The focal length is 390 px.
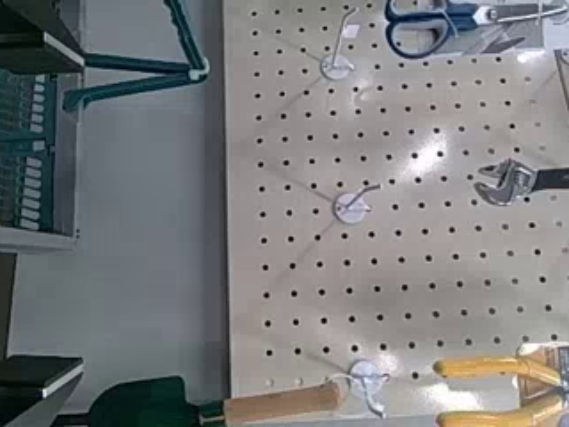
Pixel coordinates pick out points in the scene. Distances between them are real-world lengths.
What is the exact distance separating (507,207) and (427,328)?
0.160 metres

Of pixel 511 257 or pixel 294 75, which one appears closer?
pixel 511 257

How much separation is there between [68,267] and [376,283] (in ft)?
1.154

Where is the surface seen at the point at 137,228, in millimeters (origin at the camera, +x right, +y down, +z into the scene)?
(-174, 18, 451)

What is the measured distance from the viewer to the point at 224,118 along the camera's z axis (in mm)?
478

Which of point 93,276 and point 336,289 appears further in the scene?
point 93,276

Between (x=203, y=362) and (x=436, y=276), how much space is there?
26.5 centimetres

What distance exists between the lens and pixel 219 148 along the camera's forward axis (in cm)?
47.1

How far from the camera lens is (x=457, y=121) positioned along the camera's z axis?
0.446 meters

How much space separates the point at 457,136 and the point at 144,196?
1.220 ft

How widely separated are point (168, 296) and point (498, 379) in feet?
1.164

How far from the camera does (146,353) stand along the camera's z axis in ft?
1.370

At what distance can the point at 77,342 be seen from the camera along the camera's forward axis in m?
0.421

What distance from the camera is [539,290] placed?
0.404 metres

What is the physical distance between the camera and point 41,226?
11.78 inches

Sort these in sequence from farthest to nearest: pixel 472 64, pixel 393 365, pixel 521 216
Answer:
pixel 472 64, pixel 521 216, pixel 393 365

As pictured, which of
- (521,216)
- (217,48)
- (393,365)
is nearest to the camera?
(393,365)

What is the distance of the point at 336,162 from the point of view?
44.2 centimetres

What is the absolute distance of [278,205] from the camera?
16.72 inches

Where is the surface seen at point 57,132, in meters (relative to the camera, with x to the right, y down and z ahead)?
(-0.188, -0.067, 0.312)

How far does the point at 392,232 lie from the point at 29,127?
1.186ft

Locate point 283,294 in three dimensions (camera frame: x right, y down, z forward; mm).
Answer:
(-1, 85, 403)

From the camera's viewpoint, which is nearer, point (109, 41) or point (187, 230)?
point (187, 230)
